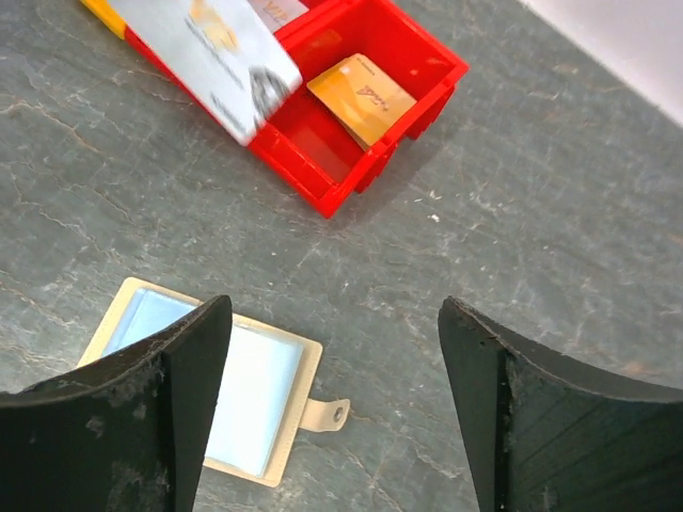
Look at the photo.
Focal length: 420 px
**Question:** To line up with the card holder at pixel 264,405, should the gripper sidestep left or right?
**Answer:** left

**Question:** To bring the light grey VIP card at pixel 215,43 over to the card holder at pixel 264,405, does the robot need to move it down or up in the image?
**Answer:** down

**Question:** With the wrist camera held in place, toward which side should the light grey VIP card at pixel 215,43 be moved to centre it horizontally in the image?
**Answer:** right

